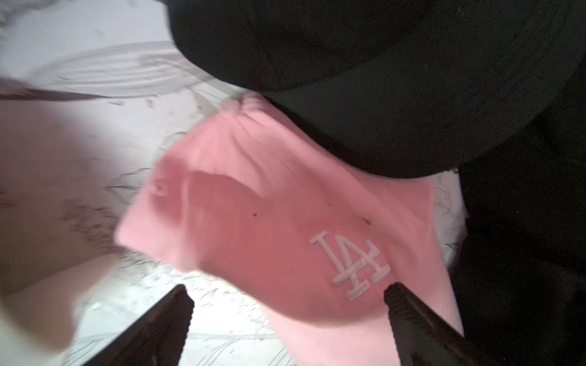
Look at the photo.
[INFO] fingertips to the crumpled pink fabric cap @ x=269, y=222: 4.6 cm
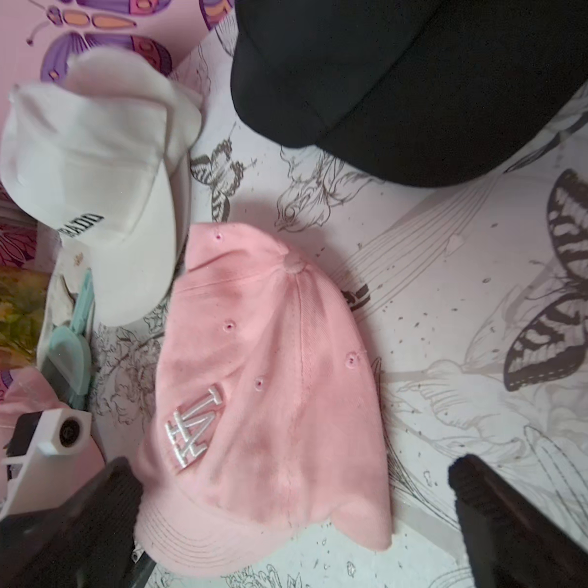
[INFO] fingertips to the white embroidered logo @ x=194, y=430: 10.7 cm
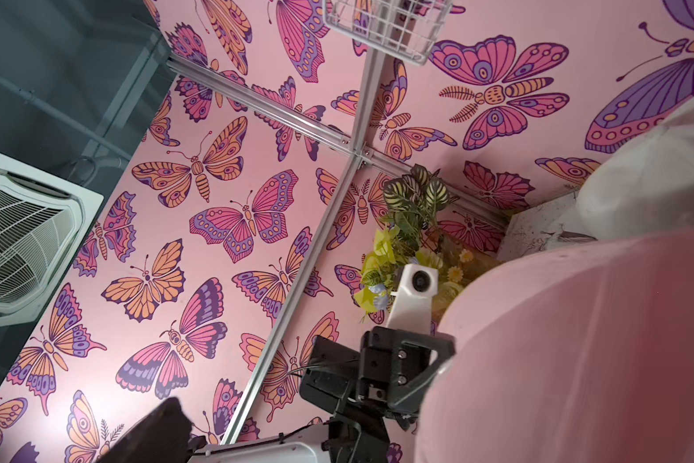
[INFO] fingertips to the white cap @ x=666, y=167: 31.0 cm
